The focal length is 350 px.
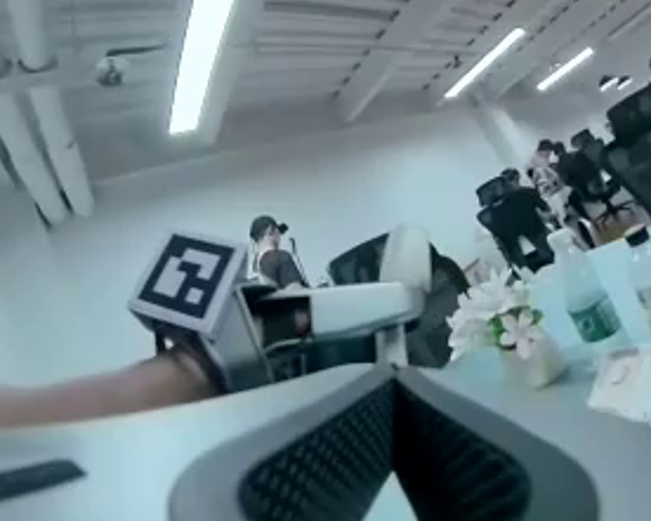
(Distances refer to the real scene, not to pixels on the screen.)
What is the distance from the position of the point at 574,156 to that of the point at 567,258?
3.695m

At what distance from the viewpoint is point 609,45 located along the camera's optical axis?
3258mm

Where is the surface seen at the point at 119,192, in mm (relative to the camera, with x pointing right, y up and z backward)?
(-1683, 490, -2756)

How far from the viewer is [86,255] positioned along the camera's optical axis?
101.47 inches

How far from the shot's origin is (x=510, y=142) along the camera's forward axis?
3754 mm

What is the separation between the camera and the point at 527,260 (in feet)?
8.299

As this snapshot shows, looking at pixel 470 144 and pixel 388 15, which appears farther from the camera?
pixel 470 144

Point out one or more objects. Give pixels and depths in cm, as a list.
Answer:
- handset [397,253]: 25.4 cm

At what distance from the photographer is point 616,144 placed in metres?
1.055

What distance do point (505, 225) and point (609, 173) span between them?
1462 millimetres

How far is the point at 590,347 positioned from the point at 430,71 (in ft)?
13.280

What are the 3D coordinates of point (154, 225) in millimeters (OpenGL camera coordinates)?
(-1362, 243, -2795)

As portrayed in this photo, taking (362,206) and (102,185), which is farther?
(362,206)

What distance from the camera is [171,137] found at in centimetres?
296.6

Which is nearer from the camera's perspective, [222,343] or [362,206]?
[222,343]

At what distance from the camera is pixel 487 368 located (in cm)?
69.7

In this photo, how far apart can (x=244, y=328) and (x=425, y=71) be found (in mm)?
4189

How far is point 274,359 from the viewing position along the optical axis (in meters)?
0.230
